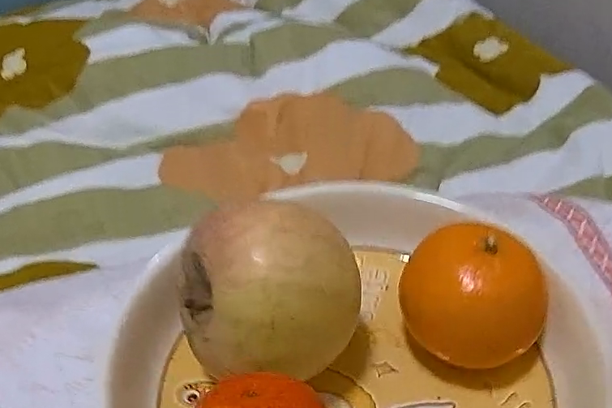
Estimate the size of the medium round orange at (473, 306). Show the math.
Real span ≈ 5.9 cm
Endpoints: (473, 221), (473, 371)
Span in the image = 371 − 221 = 150 px
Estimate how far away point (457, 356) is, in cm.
22.6
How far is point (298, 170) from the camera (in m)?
0.637
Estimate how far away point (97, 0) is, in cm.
107.3
